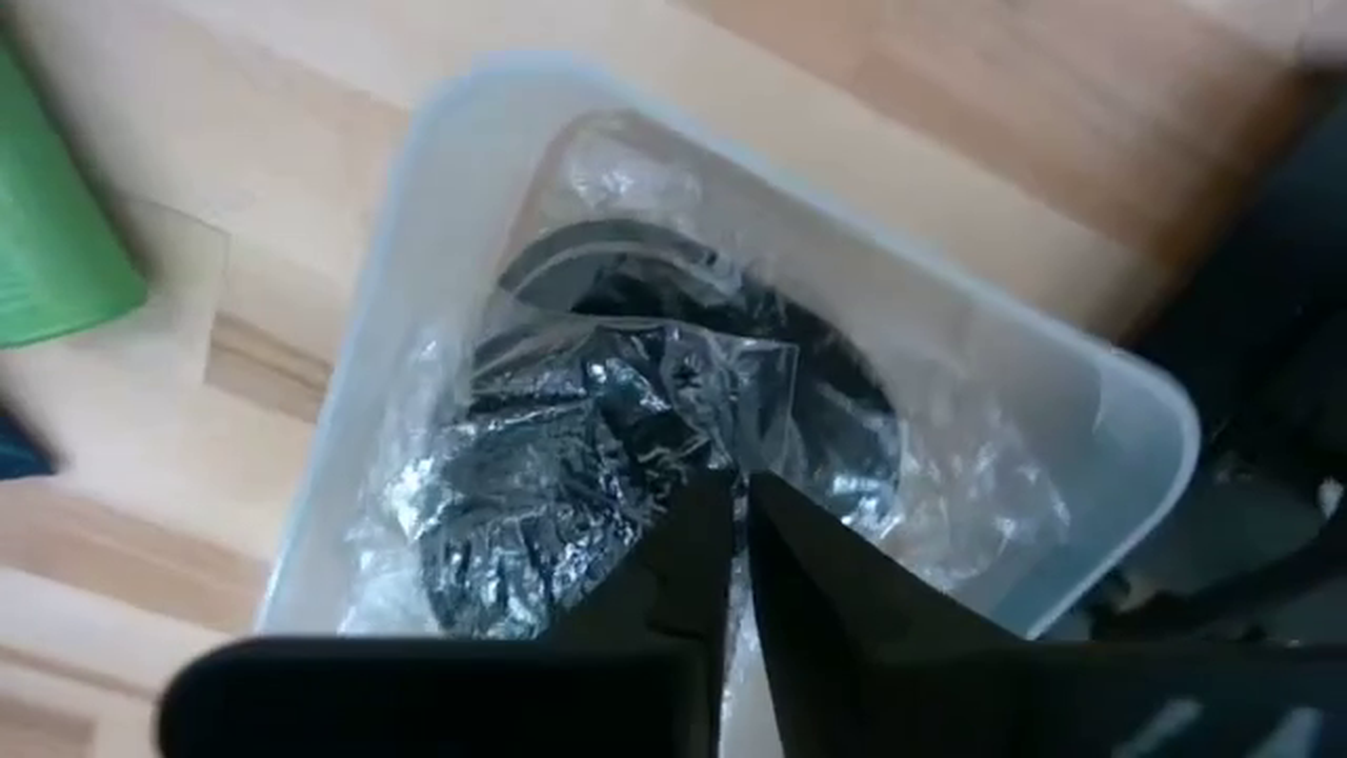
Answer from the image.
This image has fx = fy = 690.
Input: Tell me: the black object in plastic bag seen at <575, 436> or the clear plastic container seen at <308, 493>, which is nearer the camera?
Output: The black object in plastic bag
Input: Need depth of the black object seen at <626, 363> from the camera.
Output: 0.126m
